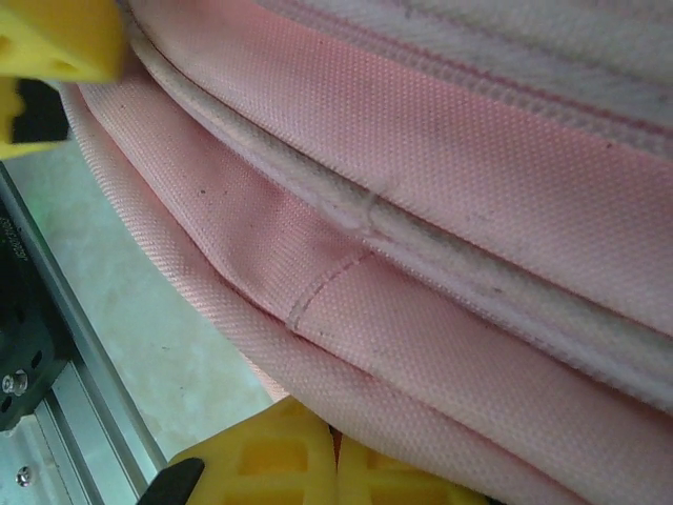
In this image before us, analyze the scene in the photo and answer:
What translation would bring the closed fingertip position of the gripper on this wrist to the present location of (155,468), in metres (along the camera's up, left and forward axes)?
(-0.062, 0.084, 0.094)

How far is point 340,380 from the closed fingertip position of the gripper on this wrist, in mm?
37

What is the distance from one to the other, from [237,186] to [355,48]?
3.1cm

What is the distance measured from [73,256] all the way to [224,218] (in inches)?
8.49

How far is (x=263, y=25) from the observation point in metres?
0.068

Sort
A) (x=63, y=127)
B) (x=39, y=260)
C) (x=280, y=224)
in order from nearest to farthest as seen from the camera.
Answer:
(x=280, y=224)
(x=63, y=127)
(x=39, y=260)

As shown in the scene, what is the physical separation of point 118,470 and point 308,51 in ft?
0.709

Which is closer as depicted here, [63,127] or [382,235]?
[382,235]

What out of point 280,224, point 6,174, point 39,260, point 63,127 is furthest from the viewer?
point 6,174

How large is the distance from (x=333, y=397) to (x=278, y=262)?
23 millimetres

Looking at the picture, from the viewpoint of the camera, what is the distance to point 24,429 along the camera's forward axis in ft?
0.774

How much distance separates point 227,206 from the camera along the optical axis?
0.238ft

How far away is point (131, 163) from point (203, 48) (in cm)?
2.6

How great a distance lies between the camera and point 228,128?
71 millimetres

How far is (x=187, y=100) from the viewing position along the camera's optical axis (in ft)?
0.250

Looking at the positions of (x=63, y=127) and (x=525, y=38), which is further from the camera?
(x=63, y=127)

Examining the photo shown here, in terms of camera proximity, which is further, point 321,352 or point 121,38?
point 121,38

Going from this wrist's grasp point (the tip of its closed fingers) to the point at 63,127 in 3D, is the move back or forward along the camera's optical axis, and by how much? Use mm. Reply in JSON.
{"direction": "forward", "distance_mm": 33}

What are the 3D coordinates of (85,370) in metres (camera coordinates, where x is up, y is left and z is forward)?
(-0.061, 0.135, 0.221)

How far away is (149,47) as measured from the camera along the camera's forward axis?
0.271 ft

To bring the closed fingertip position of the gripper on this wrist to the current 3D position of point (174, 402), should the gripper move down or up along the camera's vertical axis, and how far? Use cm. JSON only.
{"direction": "down", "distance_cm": 3.1}

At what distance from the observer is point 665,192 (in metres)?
0.045

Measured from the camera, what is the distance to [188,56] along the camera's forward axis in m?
0.074

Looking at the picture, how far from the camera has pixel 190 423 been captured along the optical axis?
0.595ft

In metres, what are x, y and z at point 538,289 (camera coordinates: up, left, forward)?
(-0.004, -0.026, 0.053)

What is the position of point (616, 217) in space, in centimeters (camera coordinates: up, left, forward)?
(0.5, -3.2, 4.7)

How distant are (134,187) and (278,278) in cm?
3.6
